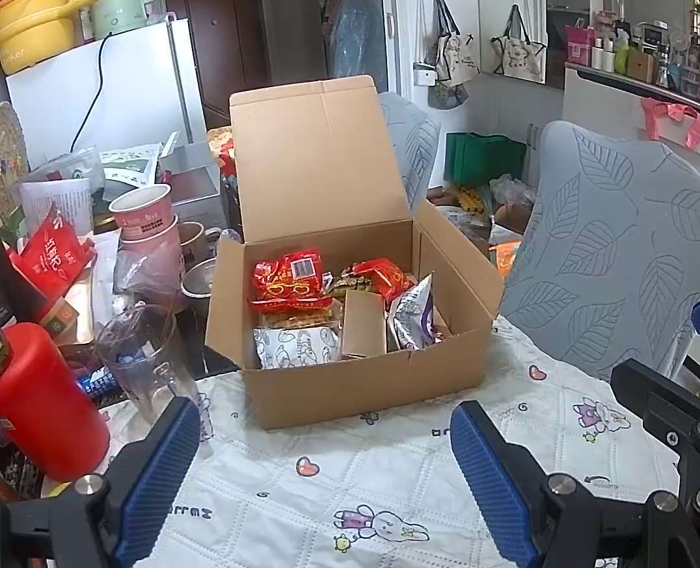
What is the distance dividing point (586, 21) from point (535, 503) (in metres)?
2.047

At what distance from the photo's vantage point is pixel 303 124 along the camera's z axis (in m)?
0.550

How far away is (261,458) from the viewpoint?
0.344 meters

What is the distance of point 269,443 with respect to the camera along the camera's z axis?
1.171 feet

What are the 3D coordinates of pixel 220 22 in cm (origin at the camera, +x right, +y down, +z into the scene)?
(-116.7, -249.4, 304.3)

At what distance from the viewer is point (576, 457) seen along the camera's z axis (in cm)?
31.6

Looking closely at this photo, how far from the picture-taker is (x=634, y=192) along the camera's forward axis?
1.844 feet

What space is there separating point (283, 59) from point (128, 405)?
3.564 m

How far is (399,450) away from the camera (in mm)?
347

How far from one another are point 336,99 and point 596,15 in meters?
1.678

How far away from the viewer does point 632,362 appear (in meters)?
0.117

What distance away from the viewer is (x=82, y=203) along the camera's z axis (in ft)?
1.623

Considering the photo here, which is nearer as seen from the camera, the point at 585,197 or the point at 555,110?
the point at 585,197

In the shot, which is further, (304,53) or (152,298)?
(304,53)

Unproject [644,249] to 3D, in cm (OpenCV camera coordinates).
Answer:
(50.6, -6.3, 54.6)

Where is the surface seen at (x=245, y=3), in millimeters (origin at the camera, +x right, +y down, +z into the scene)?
(-939, -2700, 3036)

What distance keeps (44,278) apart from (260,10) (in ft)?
12.243

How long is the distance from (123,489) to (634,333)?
28.64 inches

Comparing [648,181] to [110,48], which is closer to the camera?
[648,181]

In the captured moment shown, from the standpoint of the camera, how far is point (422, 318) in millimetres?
420

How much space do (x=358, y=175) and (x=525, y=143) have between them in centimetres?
195.0

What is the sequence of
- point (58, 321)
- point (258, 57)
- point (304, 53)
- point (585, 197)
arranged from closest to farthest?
point (58, 321)
point (585, 197)
point (304, 53)
point (258, 57)

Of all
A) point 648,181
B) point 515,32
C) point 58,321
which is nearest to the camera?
point 58,321
